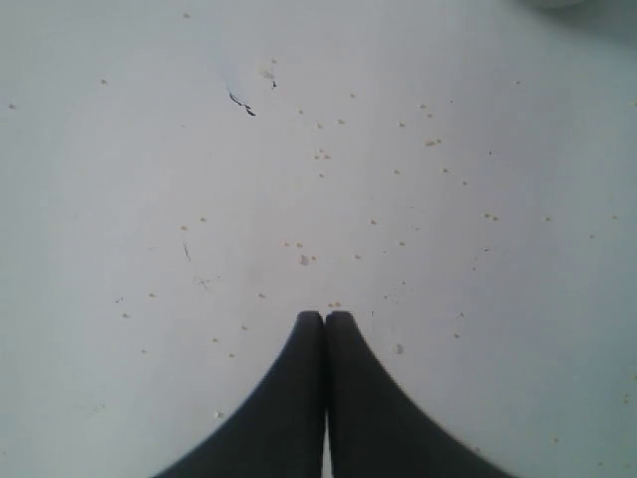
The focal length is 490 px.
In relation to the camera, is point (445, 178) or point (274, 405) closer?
point (274, 405)

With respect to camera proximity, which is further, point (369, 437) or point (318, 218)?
point (318, 218)

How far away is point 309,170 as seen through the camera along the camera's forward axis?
0.726 feet

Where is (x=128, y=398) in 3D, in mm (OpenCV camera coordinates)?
(-82, 80, 217)

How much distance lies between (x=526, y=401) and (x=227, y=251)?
0.515 ft

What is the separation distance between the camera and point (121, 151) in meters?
0.21

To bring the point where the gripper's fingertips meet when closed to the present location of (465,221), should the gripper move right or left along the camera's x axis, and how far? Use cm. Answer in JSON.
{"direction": "right", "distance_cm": 6.7}

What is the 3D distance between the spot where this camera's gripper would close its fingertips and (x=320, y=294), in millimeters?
104

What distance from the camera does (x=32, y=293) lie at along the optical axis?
0.695 ft

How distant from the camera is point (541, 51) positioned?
0.748 ft

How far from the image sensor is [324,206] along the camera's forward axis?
0.22 metres

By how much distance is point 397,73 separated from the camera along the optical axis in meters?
0.22

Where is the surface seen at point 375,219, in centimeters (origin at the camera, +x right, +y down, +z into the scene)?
(2.7, 0.1, 22.5)

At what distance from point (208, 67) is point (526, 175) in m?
0.15

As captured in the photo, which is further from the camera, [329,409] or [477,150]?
[477,150]

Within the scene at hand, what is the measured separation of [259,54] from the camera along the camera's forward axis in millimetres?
218

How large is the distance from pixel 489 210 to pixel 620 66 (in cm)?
9.2

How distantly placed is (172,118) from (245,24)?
52mm

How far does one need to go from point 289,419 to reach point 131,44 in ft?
0.62

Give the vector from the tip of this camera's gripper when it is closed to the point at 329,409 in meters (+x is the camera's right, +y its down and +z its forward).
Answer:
(0.001, 0.004, -0.029)

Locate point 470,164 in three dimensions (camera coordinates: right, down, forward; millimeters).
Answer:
(71, -24, 228)

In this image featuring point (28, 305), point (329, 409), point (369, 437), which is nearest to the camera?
point (369, 437)

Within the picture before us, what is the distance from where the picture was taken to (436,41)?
0.22 metres

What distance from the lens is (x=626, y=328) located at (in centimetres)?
23.7

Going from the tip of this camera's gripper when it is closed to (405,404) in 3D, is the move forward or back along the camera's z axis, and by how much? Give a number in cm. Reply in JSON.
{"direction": "back", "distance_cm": 4.3}

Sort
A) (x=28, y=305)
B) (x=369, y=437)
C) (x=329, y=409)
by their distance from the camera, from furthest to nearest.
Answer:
1. (x=28, y=305)
2. (x=329, y=409)
3. (x=369, y=437)

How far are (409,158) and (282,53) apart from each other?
0.244ft
